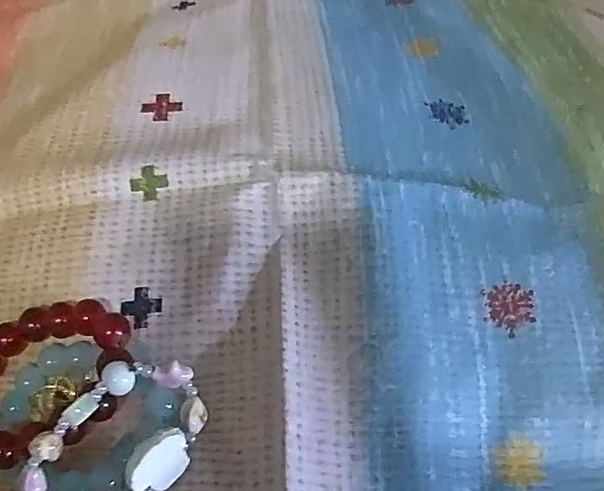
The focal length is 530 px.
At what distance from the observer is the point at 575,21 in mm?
359

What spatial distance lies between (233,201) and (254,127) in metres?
0.049

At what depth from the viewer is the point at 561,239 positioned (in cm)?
21.4

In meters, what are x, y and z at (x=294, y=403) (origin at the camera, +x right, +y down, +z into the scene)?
(-0.002, 0.051, 0.165)

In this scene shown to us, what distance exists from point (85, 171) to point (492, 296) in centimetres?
18.2

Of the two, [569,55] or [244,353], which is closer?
[244,353]

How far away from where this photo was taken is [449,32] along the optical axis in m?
0.313

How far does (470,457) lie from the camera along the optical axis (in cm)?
16.0

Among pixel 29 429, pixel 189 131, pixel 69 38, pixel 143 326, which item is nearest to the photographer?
pixel 29 429

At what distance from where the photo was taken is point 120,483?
14.7 cm

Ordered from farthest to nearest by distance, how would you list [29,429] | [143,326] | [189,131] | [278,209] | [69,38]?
[69,38] → [189,131] → [278,209] → [143,326] → [29,429]

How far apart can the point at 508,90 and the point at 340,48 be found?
0.318 ft

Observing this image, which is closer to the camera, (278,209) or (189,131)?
(278,209)

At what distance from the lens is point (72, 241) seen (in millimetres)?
205

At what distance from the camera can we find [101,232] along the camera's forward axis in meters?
0.207

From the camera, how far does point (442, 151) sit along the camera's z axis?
242 mm

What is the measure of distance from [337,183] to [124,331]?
102 millimetres

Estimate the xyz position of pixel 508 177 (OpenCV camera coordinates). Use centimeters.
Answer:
(9.7, -3.6, 23.5)

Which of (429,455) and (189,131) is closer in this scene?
(429,455)

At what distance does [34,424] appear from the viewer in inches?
5.98

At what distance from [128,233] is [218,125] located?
2.77 inches

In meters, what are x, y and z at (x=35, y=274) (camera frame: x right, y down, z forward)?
(-0.109, 0.008, 0.197)
